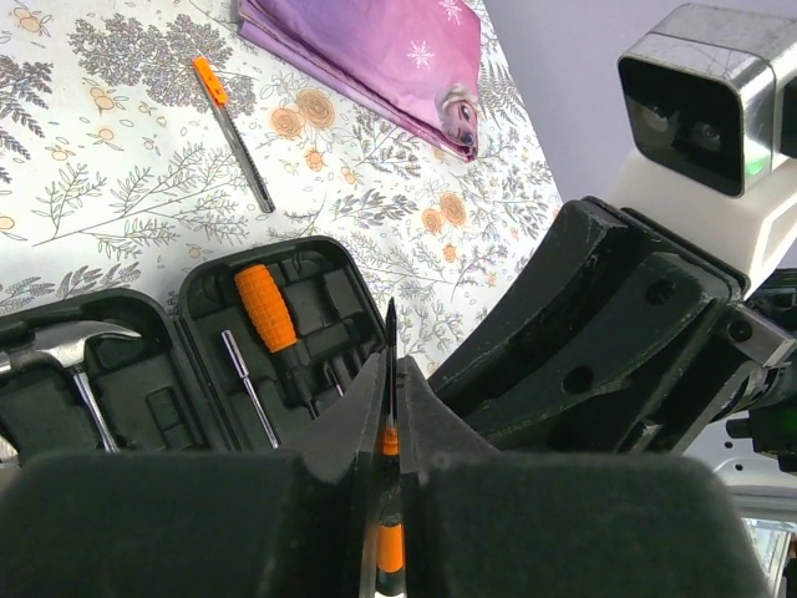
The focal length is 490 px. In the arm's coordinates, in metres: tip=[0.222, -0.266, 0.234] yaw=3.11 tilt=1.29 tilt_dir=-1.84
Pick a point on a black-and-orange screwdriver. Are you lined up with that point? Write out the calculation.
Black-and-orange screwdriver: at (258, 292)
Where the gripper would land if lowered vertically: (188, 415)
Error right in the image: about 0.034 m
Error up in the image: about 0.086 m
Image right, in the arm's axes = (cos(yaw), sin(yaw)) = (cos(3.11), sin(3.11)) = (-1.000, 0.032)
Image up, in the arm's axes = (-sin(yaw), cos(yaw)) = (-0.032, -1.000)
Move = error right * image right + error up * image up = 0.034 * (-1.000, 0.032) + 0.086 * (-0.032, -1.000) = (-0.037, -0.085) m
Target = tip + move = (0.222, -0.266) + (-0.037, -0.085) = (0.185, -0.351) m
Distance to move = sqrt((-0.037)^2 + (-0.085)^2) = 0.093 m
Lined up (within 0.02 m)? 0.093 >= 0.02, so no
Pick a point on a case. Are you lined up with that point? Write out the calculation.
Case: at (167, 386)
Where the gripper would land if lowered vertically: (188, 415)
Error right in the image: about -0.013 m
Error up in the image: about 0.016 m
Image right, in the arm's axes = (cos(yaw), sin(yaw)) = (cos(3.11), sin(3.11)) = (-1.000, 0.032)
Image up, in the arm's axes = (-sin(yaw), cos(yaw)) = (-0.032, -1.000)
Move = error right * image right + error up * image up = -0.013 * (-1.000, 0.032) + 0.016 * (-0.032, -1.000) = (0.012, -0.016) m
Target = tip + move = (0.222, -0.266) + (0.012, -0.016) = (0.234, -0.282) m
Distance to move = sqrt(0.012^2 + (-0.016)^2) = 0.02000 m
Lined up (within 0.02 m)? 0.02000 >= 0.02, so no
